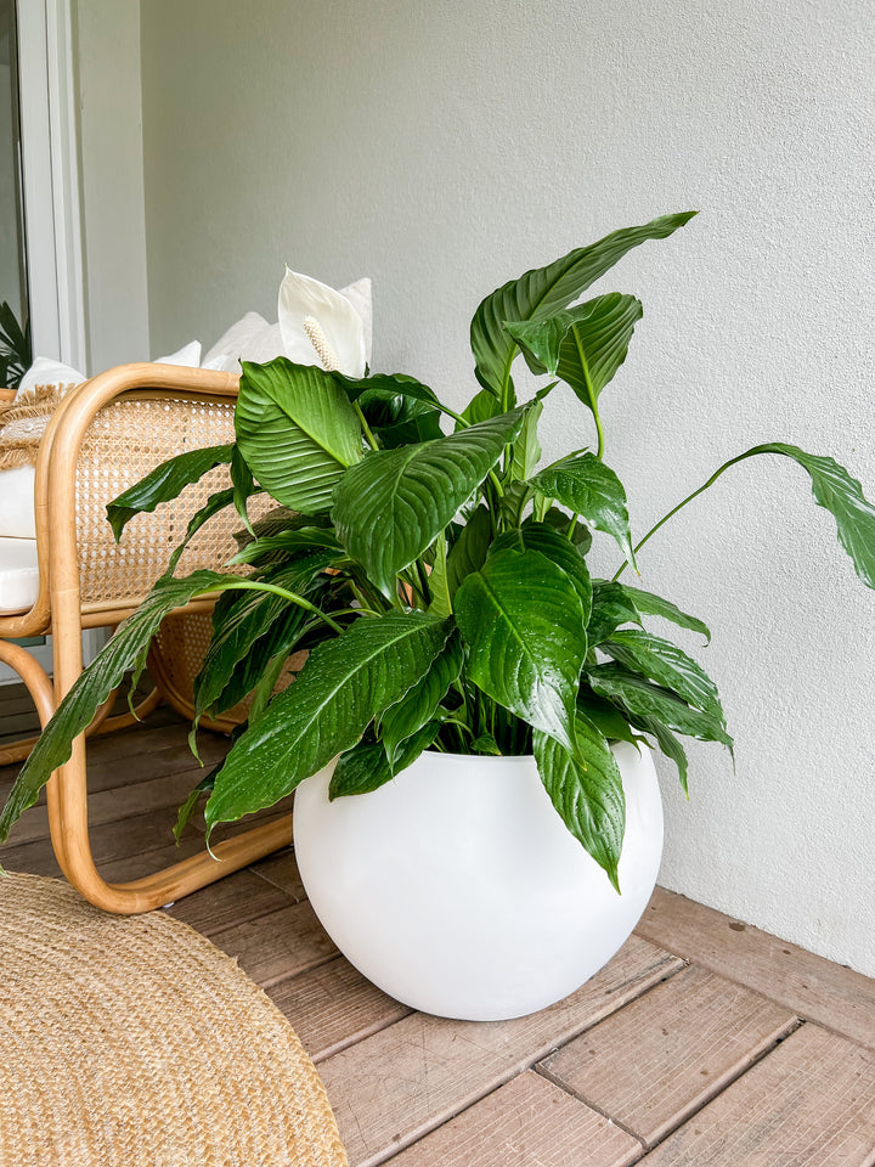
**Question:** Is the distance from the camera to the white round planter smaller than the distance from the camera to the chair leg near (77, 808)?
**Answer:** Yes

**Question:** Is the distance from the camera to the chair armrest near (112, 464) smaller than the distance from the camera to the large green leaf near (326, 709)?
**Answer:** No

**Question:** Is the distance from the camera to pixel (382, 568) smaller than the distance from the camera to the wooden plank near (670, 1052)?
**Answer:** Yes

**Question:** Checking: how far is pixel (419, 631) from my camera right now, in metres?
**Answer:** 1.22 meters

